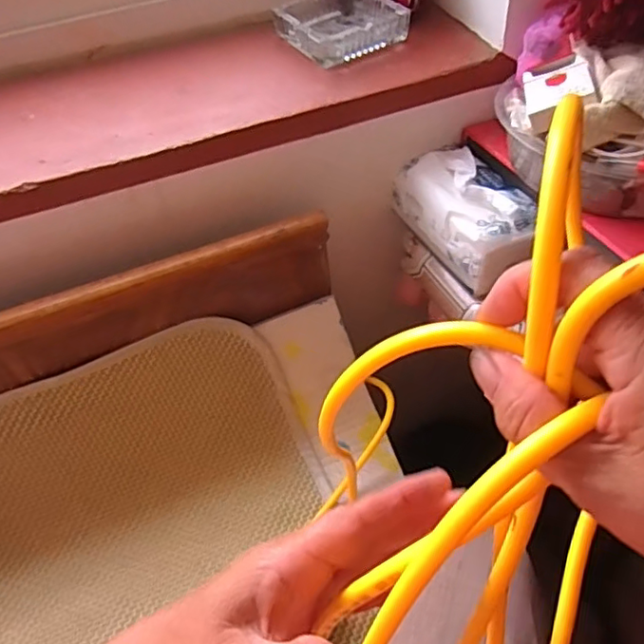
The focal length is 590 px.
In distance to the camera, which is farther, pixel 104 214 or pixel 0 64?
pixel 0 64

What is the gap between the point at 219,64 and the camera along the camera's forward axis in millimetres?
655

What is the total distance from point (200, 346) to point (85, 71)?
33.9 centimetres

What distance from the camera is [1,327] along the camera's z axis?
1.770 feet

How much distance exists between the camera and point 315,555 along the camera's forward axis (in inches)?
9.09

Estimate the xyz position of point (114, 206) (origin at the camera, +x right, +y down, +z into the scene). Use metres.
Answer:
(-0.204, -0.114, 0.579)

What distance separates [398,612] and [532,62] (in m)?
0.545

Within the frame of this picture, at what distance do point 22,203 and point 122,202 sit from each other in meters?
0.087

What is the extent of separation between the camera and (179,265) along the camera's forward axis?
56.9 cm

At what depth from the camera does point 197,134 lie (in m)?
0.567

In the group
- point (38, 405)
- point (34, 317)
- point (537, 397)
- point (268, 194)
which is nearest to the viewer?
point (537, 397)

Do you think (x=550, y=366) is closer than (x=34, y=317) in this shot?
Yes

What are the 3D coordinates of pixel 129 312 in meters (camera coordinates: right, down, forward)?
(-0.187, -0.009, 0.575)

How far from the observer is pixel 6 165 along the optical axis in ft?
1.787

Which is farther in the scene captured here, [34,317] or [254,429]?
[254,429]

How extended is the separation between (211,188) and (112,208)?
4.10 inches

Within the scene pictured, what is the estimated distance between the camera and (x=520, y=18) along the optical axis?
0.582 meters

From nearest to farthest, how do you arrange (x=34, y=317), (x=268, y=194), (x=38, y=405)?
(x=34, y=317), (x=38, y=405), (x=268, y=194)

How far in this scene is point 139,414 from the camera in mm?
632

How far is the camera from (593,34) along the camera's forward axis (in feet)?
1.690

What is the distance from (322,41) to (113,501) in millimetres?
534

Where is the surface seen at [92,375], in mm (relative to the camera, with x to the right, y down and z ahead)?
(-233, 54, 602)
